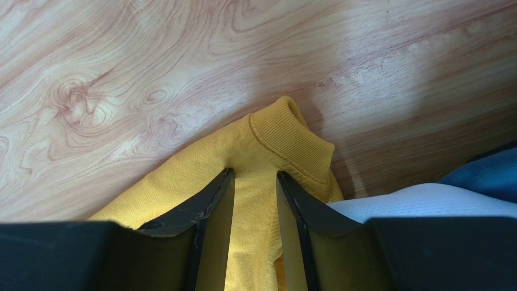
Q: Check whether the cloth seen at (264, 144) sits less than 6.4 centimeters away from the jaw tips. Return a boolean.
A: true
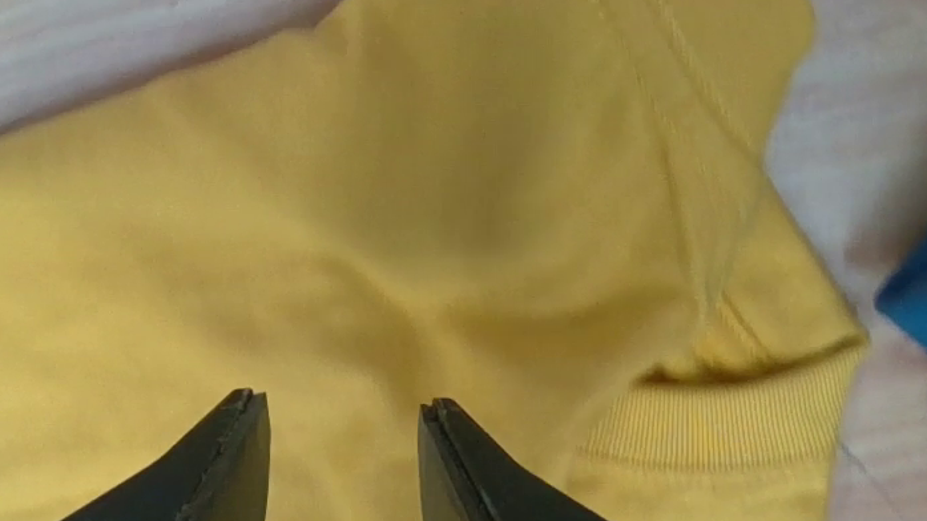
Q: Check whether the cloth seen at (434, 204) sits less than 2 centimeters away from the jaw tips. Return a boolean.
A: false
